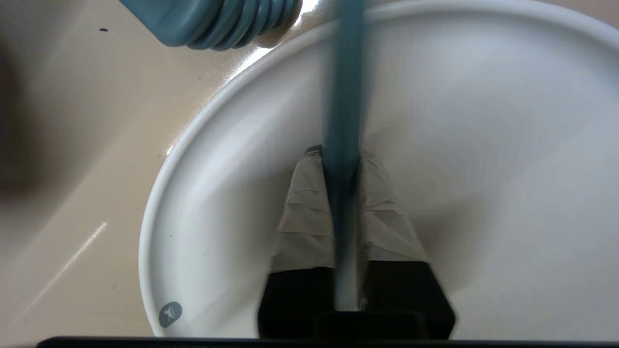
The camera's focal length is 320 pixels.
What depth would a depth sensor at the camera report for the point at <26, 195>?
142 millimetres
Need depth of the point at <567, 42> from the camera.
116 millimetres
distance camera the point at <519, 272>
158 millimetres
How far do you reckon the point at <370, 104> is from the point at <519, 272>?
117 millimetres
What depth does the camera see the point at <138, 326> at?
171 millimetres
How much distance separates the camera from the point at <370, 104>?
128 millimetres
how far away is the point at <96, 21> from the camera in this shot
116 millimetres
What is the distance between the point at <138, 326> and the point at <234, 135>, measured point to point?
124 millimetres
